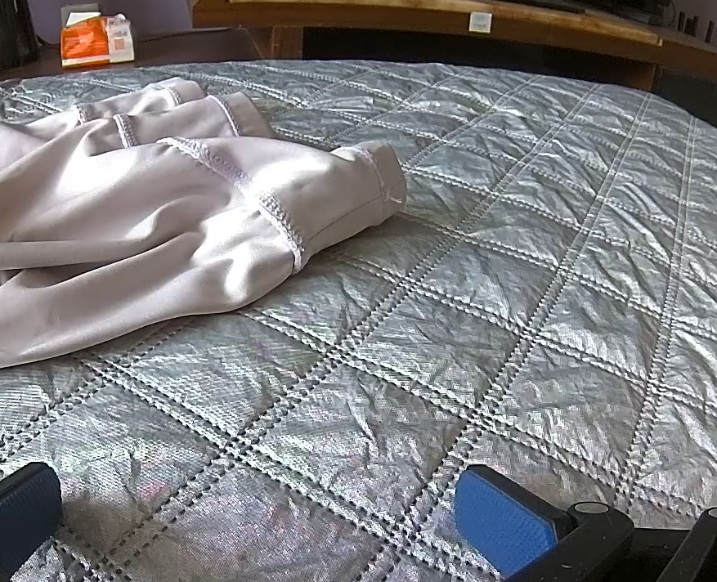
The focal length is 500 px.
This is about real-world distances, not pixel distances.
(1) What is the Euclidean distance between pixel (x=640, y=317) and pixel (x=15, y=318)?
Solution: ~250 mm
(2) how far away is pixel (x=280, y=15) from pixel (x=42, y=402)
Solution: That's roughly 596 mm.
(3) So how far away from us is pixel (x=15, y=318) in this picture?
Solution: Roughly 141 mm from the viewpoint.
(4) Quick one: depth of pixel (x=656, y=492)?
Solution: 136 mm from the camera.
(5) Pixel (x=280, y=15) or pixel (x=114, y=181), which one's closer?
Solution: Going with pixel (x=114, y=181).
(6) Tell me the distance between pixel (x=656, y=492) and pixel (x=286, y=199).
Solution: Somewhere around 167 mm.
(7) Is it pixel (x=42, y=402) or pixel (x=640, y=317) that's closer to the camera?
Solution: The nearer one is pixel (x=42, y=402).
(8) How far from the camera would you say pixel (x=286, y=199) is?
Solution: I'd estimate 191 mm.
